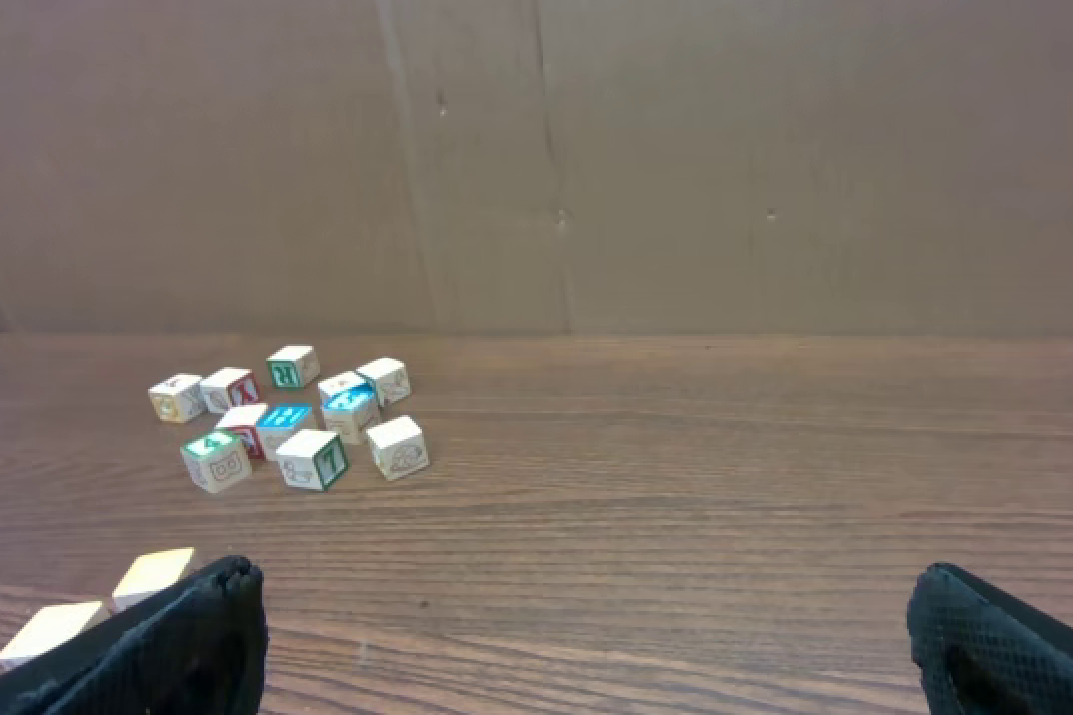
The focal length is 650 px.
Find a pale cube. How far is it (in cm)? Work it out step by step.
Pixel: (312, 462)
Endpoints: (311, 430), (311, 488)
Size in pixels = 488 - 430 = 58 px
Real size ≈ 4.0 cm
Depth = focal length · real size / size in pixels = 650 · 4.0 / 58 = 44.8 cm
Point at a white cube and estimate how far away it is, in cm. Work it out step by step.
Pixel: (396, 440)
Endpoints: (389, 421), (407, 474)
Size in pixels = √((407 - 389)² + (474 - 421)²) = 56 px
Real size ≈ 3.9 cm
Depth = focal length · real size / size in pixels = 650 · 3.9 / 56 = 45.3 cm
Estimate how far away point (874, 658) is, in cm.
29.0
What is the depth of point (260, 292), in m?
0.736
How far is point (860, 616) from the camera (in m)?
0.311
